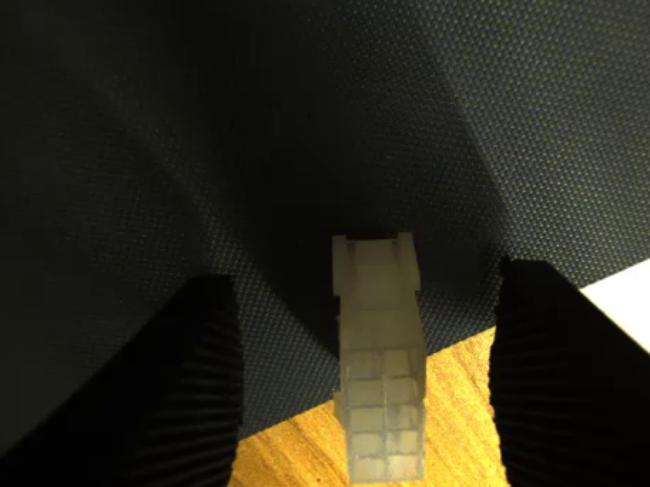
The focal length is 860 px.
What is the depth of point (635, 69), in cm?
11.9
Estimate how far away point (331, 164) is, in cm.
12.4
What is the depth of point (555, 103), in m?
0.121
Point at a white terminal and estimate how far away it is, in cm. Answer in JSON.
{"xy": [368, 351], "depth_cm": 10.8}
